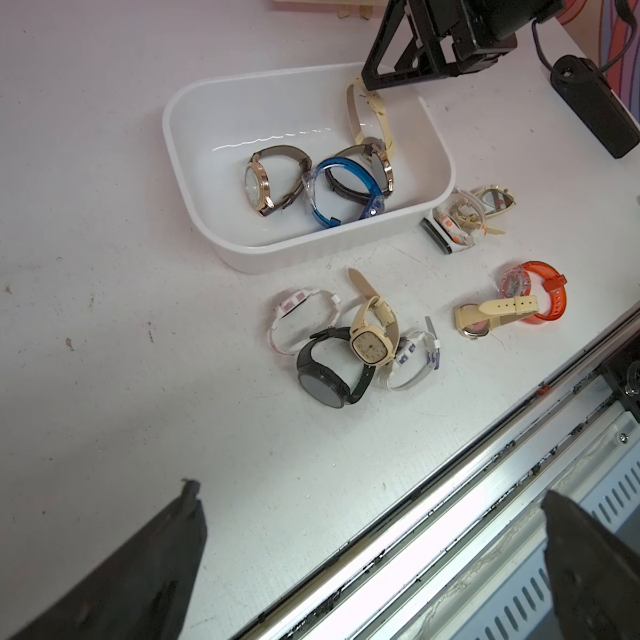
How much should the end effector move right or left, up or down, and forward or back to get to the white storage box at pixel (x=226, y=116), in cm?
Left 13.4 centimetres, up 9.2 centimetres, forward 31.9 centimetres
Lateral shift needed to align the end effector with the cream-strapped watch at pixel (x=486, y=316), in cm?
Right 11.2 centimetres
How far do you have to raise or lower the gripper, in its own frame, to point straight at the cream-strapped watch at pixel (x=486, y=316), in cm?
Down 6.6 centimetres
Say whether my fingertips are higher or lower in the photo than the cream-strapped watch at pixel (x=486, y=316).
Lower
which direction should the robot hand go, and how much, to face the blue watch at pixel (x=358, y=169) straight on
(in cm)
Left 1.0 centimetres, up 4.7 centimetres
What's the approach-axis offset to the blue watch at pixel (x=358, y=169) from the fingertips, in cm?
32.4 centimetres
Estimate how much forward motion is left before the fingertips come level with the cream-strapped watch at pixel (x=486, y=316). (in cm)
23.9 centimetres
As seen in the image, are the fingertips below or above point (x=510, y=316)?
Below
